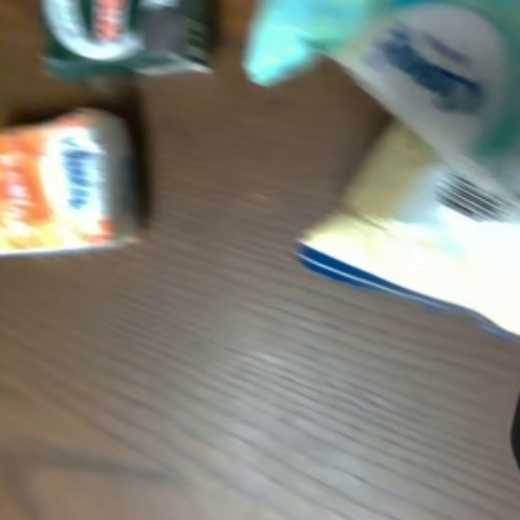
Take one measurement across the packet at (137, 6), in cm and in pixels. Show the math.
Actual span ≈ 6.6 cm
Edges: (42, 6), (210, 6)
Span in pixels = 210 - 42 = 168 px
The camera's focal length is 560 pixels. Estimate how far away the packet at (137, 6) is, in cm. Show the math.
Distance from the camera = focal length * actual span / span in pixels = 560 * 6.6 / 168 = 22.0 cm
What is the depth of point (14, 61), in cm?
25.7
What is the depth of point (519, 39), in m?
0.12
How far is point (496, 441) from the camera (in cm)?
19.0
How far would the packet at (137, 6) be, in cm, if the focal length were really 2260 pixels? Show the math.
Distance from the camera = focal length * actual span / span in pixels = 2260 * 6.6 / 168 = 88.8 cm
